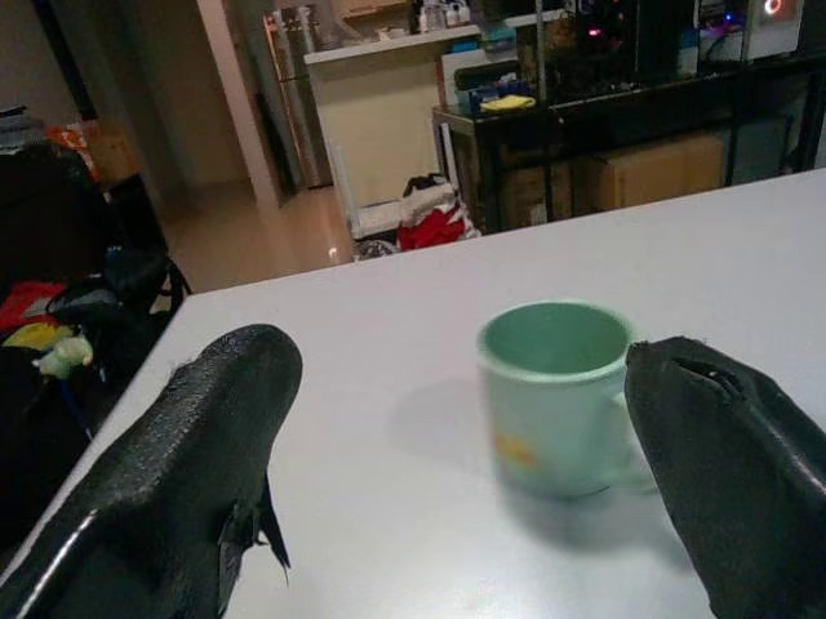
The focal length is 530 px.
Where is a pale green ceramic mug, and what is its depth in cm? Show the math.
Pixel: (551, 357)
Endpoints: (550, 302), (575, 495)
Size in pixels = √((575 − 550)² + (495 − 302)²) = 195 px
Real size ≈ 10.9 cm
Depth = focal length × real size ÷ size in pixels = 530 × 10.9 ÷ 195 = 29.6 cm
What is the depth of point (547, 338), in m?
0.319
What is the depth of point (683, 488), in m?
0.082
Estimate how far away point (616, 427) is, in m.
0.261
